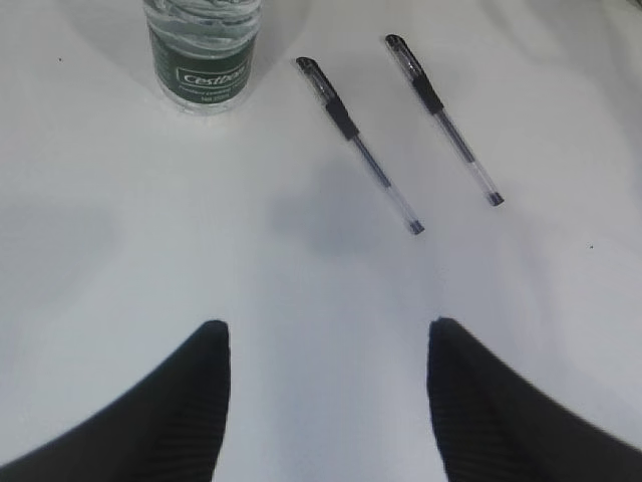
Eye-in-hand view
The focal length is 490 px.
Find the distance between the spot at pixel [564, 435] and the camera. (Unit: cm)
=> 7.2 cm.
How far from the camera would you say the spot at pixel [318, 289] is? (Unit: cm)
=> 32.6 cm.
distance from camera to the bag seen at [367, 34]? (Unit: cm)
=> Bag not visible.
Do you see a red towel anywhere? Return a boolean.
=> False
